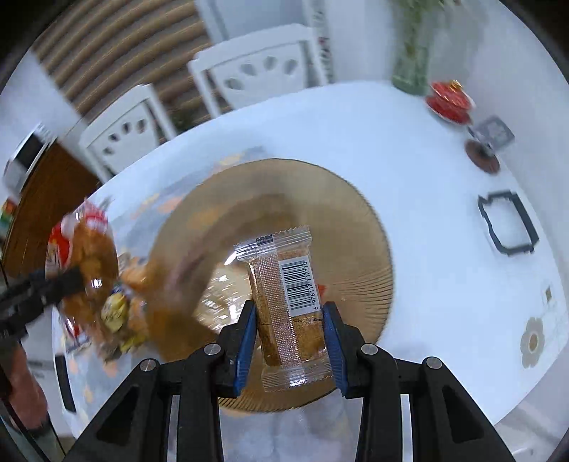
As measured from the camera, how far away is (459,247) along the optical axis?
0.773ft

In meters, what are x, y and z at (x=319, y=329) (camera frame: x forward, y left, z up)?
(0.108, -0.017, -0.041)

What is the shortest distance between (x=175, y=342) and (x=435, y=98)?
619 mm

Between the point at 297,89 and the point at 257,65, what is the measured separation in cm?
14.3

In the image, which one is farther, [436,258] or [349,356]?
[436,258]

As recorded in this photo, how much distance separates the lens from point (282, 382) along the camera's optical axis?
0.098m

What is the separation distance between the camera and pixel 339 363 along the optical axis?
0.250 ft

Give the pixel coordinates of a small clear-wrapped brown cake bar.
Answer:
(285, 302)

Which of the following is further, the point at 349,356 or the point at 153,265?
the point at 153,265

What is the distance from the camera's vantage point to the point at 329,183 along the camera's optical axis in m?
0.221

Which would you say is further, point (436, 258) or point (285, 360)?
point (436, 258)

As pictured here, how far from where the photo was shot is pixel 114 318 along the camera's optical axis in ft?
0.790

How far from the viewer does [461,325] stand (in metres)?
0.199

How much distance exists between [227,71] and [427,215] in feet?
1.988

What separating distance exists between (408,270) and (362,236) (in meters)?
0.097

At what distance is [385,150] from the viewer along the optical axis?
31.9 centimetres

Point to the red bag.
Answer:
(84, 256)

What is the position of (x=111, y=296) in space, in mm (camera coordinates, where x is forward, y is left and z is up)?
(256, 271, -71)

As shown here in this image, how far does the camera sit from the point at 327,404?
0.195m
